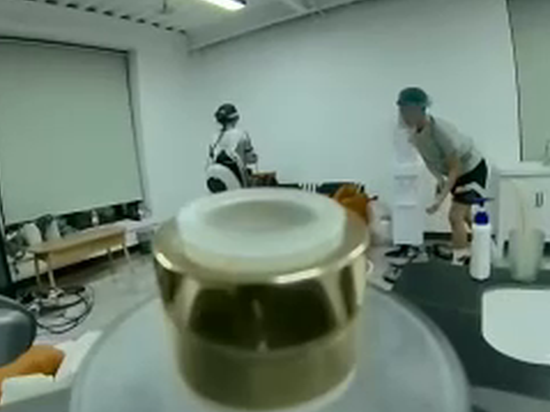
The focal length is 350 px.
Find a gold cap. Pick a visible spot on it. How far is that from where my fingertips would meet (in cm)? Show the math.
Where the fingertips would meet: pixel (255, 373), depth ≈ 10.7 cm
Gold cap: pixel (270, 302), depth ≈ 6.1 cm
Ahead = object depth - fingertip depth = 6.1 - 10.7 = -4.6 cm
Right of the fingertips ≈ 0.6 cm
Down from the fingertips ≈ -3.6 cm
Total distance = √(ahead² + right² + down²) = √((-4.6)² + 0.6² + (-3.6)²) = 5.9 cm
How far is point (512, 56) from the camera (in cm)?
253.4
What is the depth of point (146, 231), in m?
3.67
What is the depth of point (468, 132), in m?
2.86
